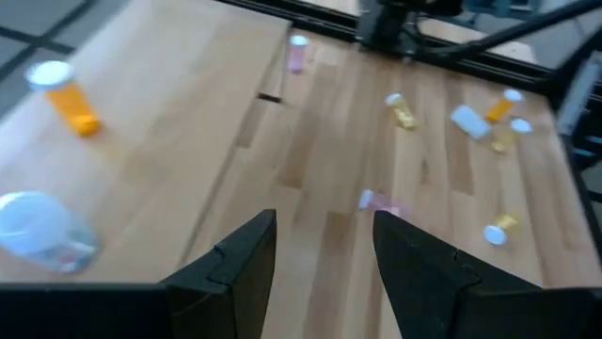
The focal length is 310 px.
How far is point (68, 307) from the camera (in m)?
0.03
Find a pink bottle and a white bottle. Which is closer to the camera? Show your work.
Pink bottle: pixel (299, 41), depth ≈ 52.9 cm
White bottle: pixel (47, 236), depth ≈ 17.1 cm
Compare the depths: 17.1 < 52.9
Answer: white bottle
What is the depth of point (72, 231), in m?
0.19
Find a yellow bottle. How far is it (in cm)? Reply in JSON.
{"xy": [49, 75], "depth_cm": 22.0}
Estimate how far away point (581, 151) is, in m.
0.71
